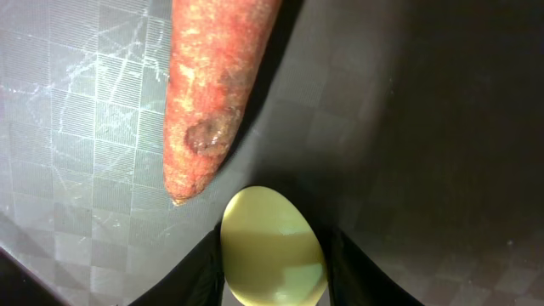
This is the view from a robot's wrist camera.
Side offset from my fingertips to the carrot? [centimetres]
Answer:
left: 0.9 centimetres
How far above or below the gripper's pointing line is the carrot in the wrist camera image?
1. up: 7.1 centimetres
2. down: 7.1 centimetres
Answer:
1. up: 7.1 centimetres
